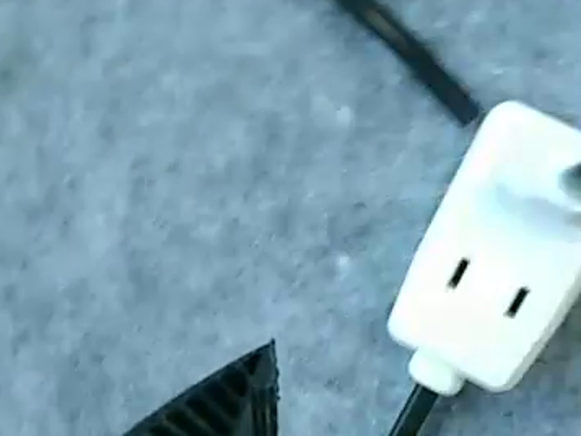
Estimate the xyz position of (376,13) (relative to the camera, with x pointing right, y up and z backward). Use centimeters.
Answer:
(1.7, 4.0, -14.9)

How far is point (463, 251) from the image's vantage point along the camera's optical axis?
13.3 cm

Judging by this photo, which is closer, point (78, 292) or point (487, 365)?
point (487, 365)

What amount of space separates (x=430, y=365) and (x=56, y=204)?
0.097 meters

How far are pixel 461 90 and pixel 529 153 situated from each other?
27mm

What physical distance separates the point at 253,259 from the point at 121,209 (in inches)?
1.35

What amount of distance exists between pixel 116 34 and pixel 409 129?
0.069m

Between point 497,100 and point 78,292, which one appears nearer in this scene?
point 497,100

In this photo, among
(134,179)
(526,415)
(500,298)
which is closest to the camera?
(500,298)

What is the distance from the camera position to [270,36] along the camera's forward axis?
158 mm

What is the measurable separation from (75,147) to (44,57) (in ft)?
0.070

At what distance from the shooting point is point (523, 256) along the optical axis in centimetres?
12.9

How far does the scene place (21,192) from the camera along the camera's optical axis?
18.2 centimetres

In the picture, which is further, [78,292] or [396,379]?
[78,292]

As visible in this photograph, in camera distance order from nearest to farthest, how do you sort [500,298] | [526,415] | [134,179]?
[500,298] < [526,415] < [134,179]

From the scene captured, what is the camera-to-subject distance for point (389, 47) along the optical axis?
0.490ft

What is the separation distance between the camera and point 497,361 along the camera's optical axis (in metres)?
0.134

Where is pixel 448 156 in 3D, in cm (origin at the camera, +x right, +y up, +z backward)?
(3.2, 1.2, -15.0)

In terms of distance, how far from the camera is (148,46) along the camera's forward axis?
16.7 centimetres

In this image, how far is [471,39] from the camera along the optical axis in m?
0.146

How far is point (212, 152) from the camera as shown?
16.5 cm

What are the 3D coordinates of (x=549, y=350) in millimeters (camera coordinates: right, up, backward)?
(53, -27, -149)

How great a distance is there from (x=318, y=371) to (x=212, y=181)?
0.049 m
